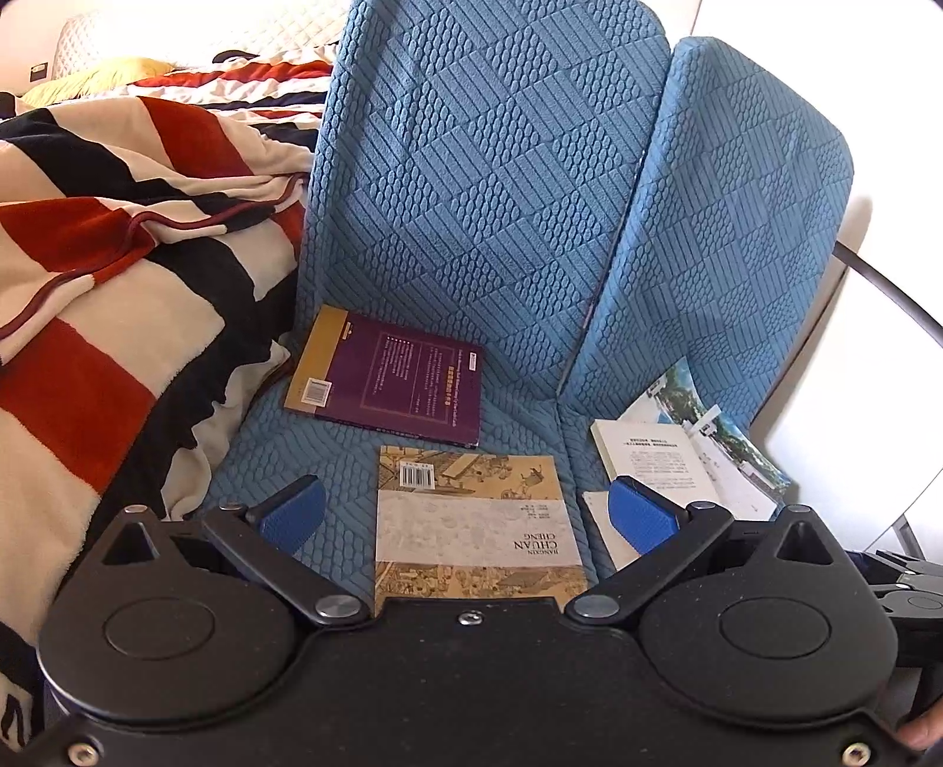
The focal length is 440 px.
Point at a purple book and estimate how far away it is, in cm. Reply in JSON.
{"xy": [371, 374], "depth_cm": 49.4}
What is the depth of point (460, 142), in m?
0.432
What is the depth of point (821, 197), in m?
0.430
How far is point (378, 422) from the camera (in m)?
0.456
